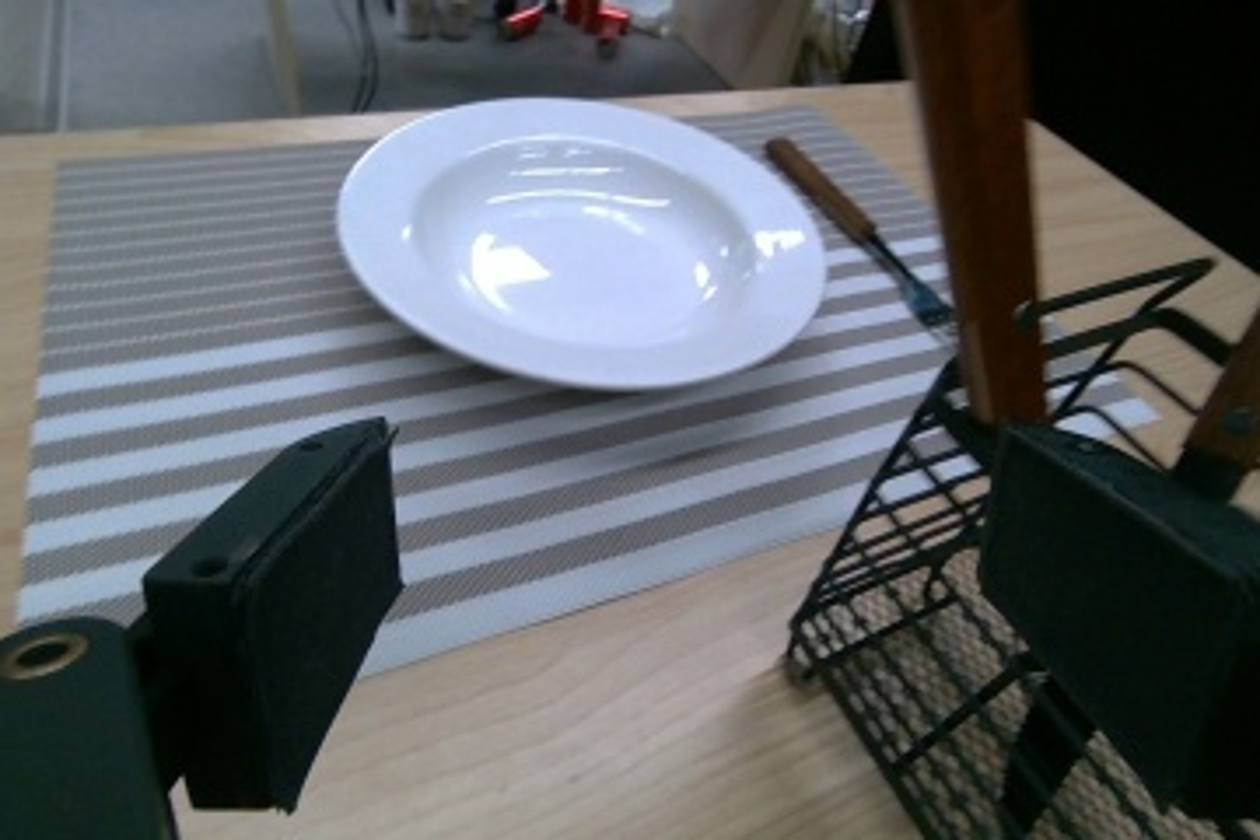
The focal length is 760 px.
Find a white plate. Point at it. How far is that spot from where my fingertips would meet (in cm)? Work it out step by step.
Where the fingertips would meet: pixel (687, 471), depth ≈ 11.4 cm
White plate: pixel (568, 236), depth ≈ 36.6 cm
Forward = object depth - fingertip depth = 36.6 - 11.4 = 25.2 cm
Right of the fingertips ≈ -3.6 cm
Down from the fingertips ≈ -9.6 cm
Total distance = sqrt(forward^2 + right^2 + down^2) = sqrt(25.2^2 + (-3.6)^2 + (-9.6)^2) = 27.2 cm
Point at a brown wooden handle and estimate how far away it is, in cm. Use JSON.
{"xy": [785, 155], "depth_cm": 45.0}
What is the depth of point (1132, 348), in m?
0.393
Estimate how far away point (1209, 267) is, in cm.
16.1
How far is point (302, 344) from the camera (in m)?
0.304
